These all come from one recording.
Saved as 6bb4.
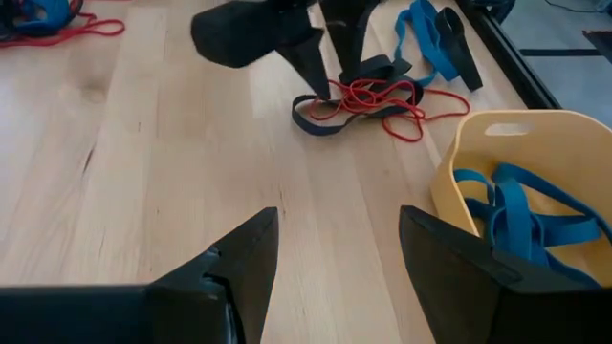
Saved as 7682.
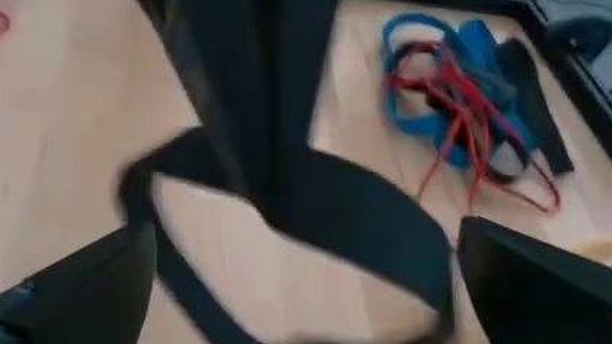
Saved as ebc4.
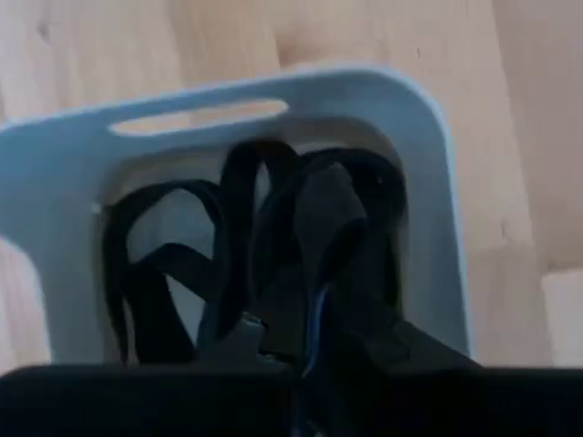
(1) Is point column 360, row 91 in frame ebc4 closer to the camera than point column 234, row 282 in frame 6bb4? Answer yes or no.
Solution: no
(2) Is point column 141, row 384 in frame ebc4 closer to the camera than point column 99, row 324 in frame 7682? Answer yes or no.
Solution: yes
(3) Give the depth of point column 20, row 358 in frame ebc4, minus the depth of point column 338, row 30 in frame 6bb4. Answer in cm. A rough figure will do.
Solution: -7
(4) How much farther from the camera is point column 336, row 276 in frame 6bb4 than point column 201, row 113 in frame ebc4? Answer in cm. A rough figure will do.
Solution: 6
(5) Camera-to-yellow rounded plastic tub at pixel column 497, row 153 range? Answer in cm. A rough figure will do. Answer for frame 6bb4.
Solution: 29
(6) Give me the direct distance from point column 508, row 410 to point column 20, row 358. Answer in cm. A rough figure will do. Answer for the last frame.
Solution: 24
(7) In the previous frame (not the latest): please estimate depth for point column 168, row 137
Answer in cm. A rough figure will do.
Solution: 30
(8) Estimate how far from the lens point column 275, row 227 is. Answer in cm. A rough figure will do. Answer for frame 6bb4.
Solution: 9
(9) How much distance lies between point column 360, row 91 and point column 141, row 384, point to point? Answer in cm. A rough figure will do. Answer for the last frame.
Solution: 10
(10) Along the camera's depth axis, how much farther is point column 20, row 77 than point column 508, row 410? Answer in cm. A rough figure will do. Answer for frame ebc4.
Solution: 16
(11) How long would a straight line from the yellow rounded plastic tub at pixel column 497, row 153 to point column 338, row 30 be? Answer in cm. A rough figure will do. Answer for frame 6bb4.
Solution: 19
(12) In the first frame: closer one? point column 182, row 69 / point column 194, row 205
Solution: point column 194, row 205
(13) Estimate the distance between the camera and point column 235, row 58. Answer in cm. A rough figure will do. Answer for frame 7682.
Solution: 8
